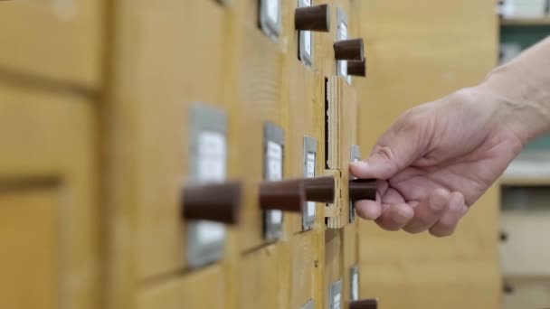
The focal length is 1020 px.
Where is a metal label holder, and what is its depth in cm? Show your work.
Pixel: (197, 127)
Edge pixels: (199, 266), (206, 106)
Size in pixels = √((206 - 199)² + (266 - 106)²) = 160 px
Physical size ≈ 6.7 cm
Distance from the camera = focal length × physical size / size in pixels = 1020 × 6.7 / 160 = 42.7 cm
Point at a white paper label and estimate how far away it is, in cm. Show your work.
Pixel: (211, 174)
Edge pixels: (210, 242), (212, 131)
Size in pixels = √((212 - 210)² + (242 - 131)²) = 111 px
Physical size ≈ 4.7 cm
Distance from the camera = focal length × physical size / size in pixels = 1020 × 4.7 / 111 = 43.2 cm
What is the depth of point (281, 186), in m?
0.49
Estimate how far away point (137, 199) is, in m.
0.39
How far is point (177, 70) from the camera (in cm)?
41.1
